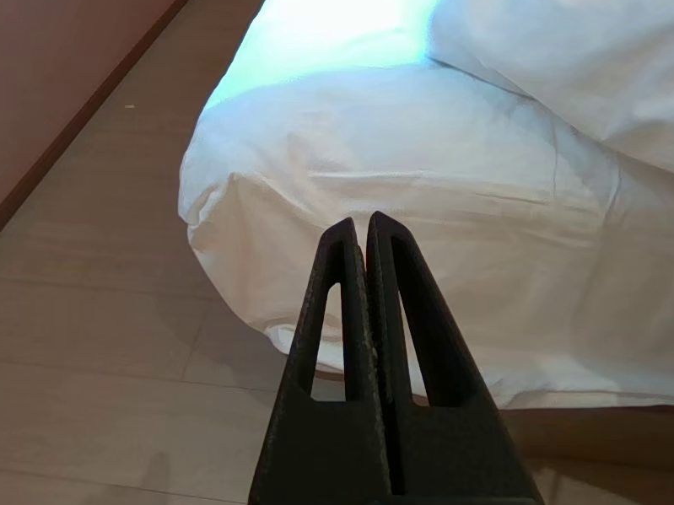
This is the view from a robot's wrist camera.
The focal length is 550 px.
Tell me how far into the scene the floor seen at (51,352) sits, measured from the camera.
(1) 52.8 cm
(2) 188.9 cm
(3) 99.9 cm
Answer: 3
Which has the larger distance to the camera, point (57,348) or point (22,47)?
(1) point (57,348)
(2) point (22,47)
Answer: 2
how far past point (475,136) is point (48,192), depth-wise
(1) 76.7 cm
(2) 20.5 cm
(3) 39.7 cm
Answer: 1
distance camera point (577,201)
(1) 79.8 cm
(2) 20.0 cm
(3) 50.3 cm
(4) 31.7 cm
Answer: 3
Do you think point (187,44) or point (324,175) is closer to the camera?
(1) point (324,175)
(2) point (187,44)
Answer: 1
